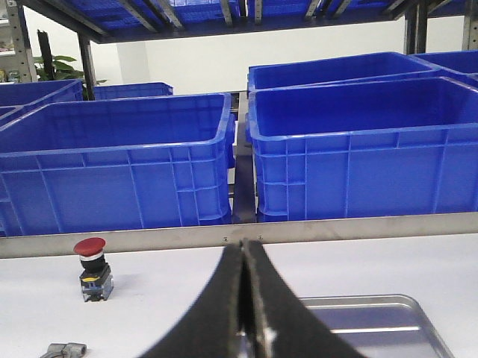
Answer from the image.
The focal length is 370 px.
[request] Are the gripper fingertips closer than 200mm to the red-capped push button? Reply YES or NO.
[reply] NO
